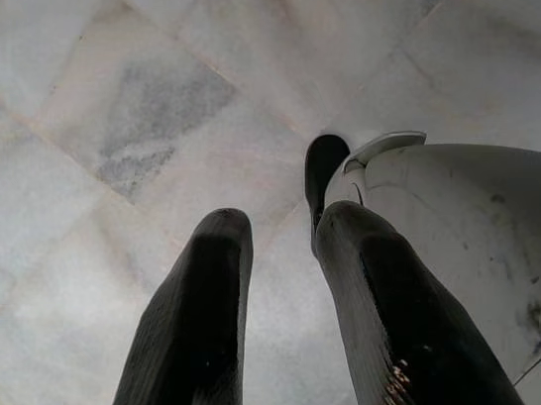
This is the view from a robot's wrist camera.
[request] Tell me how far into the scene the spot at pixel [67, 106] sits, measured from the camera. Give it in cm.
[reply] 62.9
[request] Quick check: how far is the spot at pixel [67, 106] from the spot at pixel [213, 64] (cm)?
[reply] 24.5
[request] Report the depth value at the spot at pixel [323, 154]. Give it in cm.
[reply] 60.3
[request] I need to know if the spot at pixel [370, 121] is closer than 25 cm to the camera. True or false?
[reply] false
[request] Estimate the camera's range to the spot at pixel [334, 99]. Give it in cm.
[reply] 60.7
[request] What is the depth value of the spot at pixel [272, 92] (cm)?
[reply] 61.0
[request] Guess how far the spot at pixel [408, 4] is from the lens. Give it in cm.
[reply] 58.4
